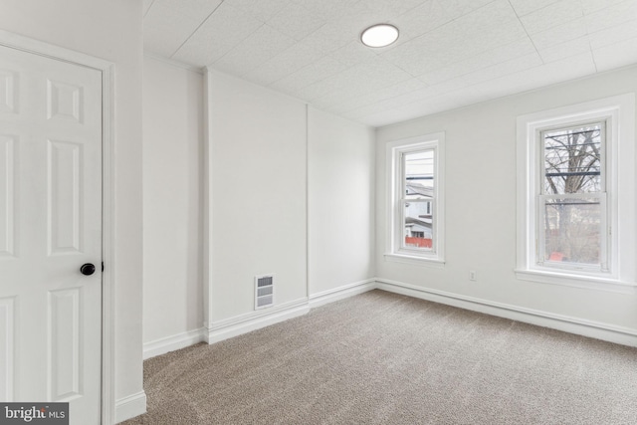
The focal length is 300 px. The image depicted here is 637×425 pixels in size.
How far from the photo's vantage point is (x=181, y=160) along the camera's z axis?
9.01 ft

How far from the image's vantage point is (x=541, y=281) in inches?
128

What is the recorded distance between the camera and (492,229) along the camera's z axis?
364 cm

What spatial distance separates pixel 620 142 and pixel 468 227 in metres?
1.62

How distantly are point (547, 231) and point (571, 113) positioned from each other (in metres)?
1.26

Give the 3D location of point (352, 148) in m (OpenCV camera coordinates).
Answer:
(0.51, -0.95, 4.47)

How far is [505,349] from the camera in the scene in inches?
107

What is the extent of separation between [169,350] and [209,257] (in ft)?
2.83

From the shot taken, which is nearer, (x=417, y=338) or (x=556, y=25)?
(x=556, y=25)

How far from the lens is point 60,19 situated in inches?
63.7

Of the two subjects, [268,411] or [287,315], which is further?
[287,315]

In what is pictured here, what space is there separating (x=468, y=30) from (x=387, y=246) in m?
3.11

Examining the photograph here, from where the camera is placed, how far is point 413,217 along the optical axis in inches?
180

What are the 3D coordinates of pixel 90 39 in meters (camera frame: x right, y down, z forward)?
(-1.29, -0.98, 1.70)

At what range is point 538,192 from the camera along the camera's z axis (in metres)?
3.40

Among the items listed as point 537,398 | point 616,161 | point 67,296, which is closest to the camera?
point 67,296

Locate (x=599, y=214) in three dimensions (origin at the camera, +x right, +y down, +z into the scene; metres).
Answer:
(2.85, 0.02, 3.04)

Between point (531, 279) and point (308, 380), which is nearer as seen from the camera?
point (308, 380)

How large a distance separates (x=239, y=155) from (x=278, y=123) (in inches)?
26.1

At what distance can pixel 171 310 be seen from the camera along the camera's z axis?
2.69m

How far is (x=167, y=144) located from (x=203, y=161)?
0.34 m

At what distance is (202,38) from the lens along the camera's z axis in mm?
2355

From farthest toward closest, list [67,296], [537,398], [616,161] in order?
[616,161], [537,398], [67,296]
